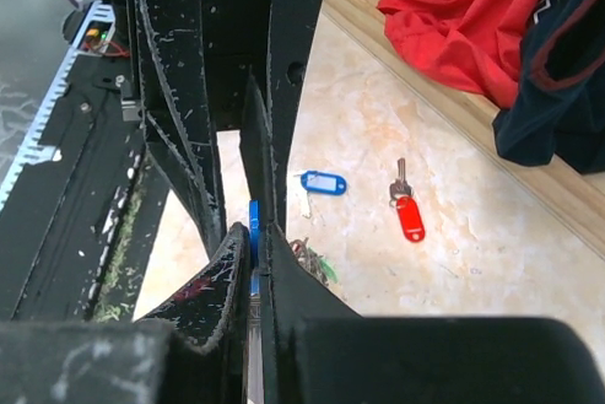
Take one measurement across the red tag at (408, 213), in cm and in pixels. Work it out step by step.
Physical size: about 4.7 cm
Edges: (403, 196), (416, 241)
Size in pixels = sqrt((416 - 403)^2 + (241 - 196)^2) = 47 px
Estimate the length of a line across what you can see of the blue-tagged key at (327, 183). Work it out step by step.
Physical size: about 4.8 cm
Edges: (300, 179), (347, 186)
Size in pixels = sqrt((347 - 300)^2 + (186 - 179)^2) = 48 px
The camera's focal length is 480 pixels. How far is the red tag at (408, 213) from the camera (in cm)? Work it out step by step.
Distance from the camera = focal length * physical size / size in pixels = 480 * 4.7 / 47 = 48.0 cm
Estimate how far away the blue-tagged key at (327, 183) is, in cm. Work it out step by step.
Distance from the camera = focal length * physical size / size in pixels = 480 * 4.8 / 48 = 48.0 cm
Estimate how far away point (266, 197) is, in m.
0.19
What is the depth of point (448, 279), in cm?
45.6
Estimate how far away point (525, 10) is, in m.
0.47
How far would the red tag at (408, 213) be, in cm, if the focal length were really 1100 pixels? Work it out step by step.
Distance from the camera = focal length * physical size / size in pixels = 1100 * 4.7 / 47 = 110.0 cm
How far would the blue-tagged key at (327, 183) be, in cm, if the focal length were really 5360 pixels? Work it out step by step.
Distance from the camera = focal length * physical size / size in pixels = 5360 * 4.8 / 48 = 536.0 cm
